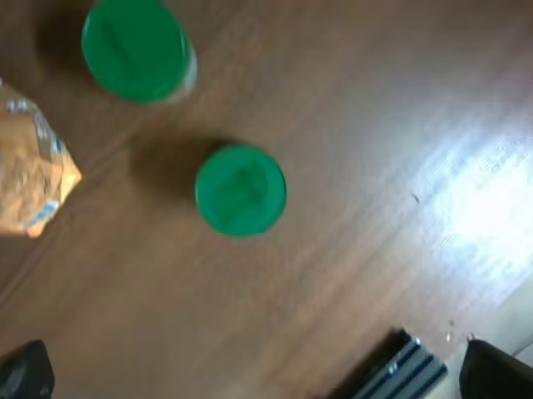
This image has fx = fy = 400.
Q1. the green-lidded jar located at (242, 181), width
a. 1.4 in
b. 2.5 in
A1. b. 2.5 in

Q2. How far off is the green-lidded jar located at (242, 181) from whoever took this picture?
a. 3.5 in
b. 6.1 in
c. 1.9 in
d. 10.9 in
A2. d. 10.9 in

